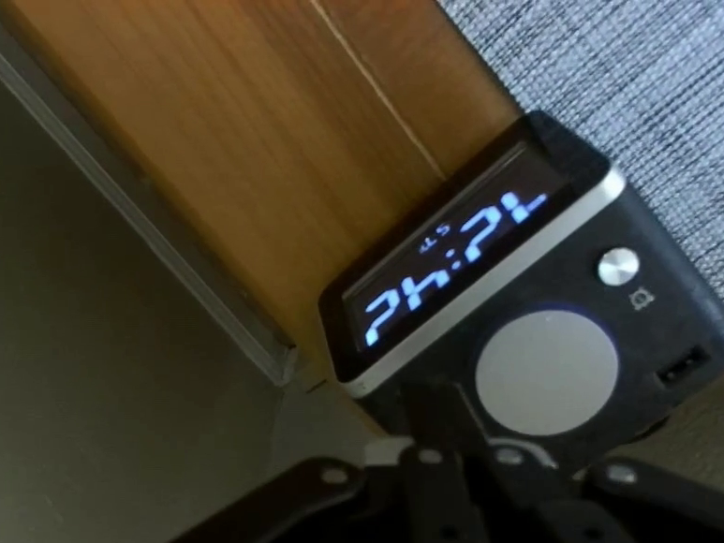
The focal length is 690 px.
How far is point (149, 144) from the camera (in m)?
0.25
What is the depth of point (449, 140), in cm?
23.9
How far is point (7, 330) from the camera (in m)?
0.51
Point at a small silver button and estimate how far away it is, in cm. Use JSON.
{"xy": [618, 268], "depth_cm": 18.4}
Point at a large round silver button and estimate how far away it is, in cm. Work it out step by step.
Location: (547, 373)
Opposite edges: (483, 404), (610, 340)
Size in the image = √((610 - 483)² + (404 - 340)²) = 142 px
Actual size ≈ 3.9 cm
Distance from the camera = focal length × actual size / size in the image = 690 × 3.9 / 142 = 19.0 cm
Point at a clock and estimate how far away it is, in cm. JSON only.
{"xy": [380, 282], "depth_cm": 23.5}
